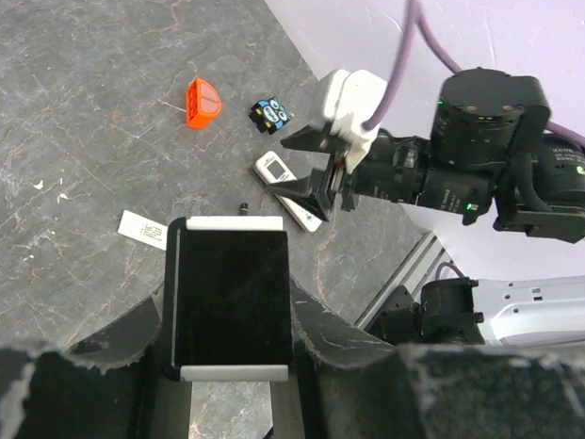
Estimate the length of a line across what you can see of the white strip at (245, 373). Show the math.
Real size: about 1.9 cm
Endpoints: (180, 373), (287, 373)
Apparent size = 287 - 180 = 107 px
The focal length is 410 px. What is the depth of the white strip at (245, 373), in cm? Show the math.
Depth = focal length * real size / apparent size = 410 * 1.9 / 107 = 7.3 cm
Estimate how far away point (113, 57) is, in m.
0.534
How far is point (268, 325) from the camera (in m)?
0.073
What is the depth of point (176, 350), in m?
0.078
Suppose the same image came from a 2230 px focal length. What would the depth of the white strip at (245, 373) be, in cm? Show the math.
Depth = focal length * real size / apparent size = 2230 * 1.9 / 107 = 39.6 cm
